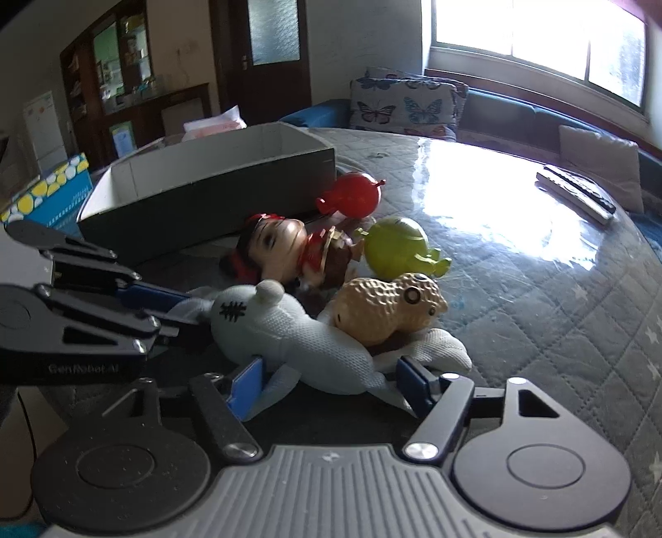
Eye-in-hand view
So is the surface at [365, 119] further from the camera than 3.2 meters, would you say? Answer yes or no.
No
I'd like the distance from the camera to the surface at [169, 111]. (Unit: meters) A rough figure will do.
2.24
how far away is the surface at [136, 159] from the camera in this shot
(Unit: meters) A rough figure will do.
0.35
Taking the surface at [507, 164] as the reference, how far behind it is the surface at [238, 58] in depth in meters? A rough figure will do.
1.56
